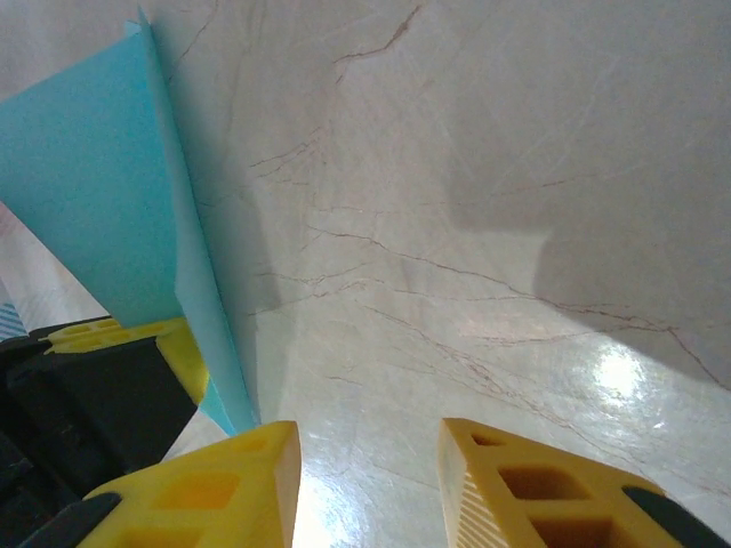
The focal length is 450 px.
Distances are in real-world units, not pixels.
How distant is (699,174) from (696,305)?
0.026 metres

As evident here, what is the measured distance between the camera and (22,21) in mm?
244

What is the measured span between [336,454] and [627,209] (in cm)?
15.1

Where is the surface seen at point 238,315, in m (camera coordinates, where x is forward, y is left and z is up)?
(0.204, 0.056, -0.018)

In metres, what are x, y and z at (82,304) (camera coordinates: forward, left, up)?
(0.364, 0.227, -0.023)

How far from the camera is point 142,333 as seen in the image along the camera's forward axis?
0.183 metres

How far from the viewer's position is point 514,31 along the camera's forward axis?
3.56 inches

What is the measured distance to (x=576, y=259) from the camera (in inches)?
3.88

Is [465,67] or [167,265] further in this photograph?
[167,265]

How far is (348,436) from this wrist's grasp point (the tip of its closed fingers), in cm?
9.3

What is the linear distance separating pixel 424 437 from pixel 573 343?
2.62 inches

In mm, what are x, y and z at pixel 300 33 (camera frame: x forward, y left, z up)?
(125, 17, 68)

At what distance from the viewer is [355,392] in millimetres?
167

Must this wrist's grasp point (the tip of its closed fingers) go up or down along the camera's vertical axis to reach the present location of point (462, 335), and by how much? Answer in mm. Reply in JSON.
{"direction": "up", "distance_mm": 18}

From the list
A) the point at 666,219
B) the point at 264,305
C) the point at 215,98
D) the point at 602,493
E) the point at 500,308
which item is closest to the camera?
the point at 602,493

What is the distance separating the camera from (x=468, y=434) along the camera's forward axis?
81mm

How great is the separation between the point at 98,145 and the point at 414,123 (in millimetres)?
127

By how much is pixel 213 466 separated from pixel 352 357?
0.300ft

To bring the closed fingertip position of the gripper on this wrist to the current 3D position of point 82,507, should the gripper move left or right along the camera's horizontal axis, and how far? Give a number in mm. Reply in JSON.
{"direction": "left", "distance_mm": 40}

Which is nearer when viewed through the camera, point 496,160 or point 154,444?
point 496,160

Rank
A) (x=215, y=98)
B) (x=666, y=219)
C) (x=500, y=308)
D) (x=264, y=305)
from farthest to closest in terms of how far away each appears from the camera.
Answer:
(x=264, y=305) > (x=215, y=98) > (x=500, y=308) > (x=666, y=219)

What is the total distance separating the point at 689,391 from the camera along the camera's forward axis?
9.3 centimetres

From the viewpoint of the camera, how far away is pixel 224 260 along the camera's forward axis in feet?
0.638

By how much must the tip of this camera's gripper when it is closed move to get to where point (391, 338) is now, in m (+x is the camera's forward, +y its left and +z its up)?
(0.052, -0.008, 0.015)

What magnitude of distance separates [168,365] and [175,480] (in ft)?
0.380

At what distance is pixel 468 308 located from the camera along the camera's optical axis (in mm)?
121
